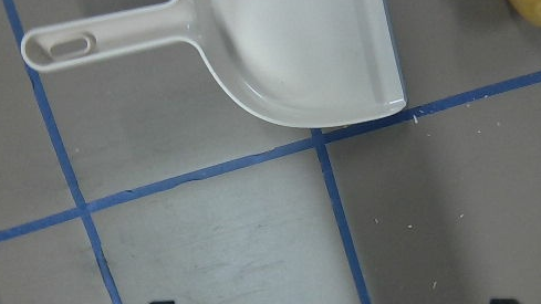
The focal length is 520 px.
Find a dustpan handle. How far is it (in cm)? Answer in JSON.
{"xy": [69, 44], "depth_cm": 40.1}
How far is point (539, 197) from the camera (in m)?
0.494
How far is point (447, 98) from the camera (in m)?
0.479
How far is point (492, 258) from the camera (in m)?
0.506
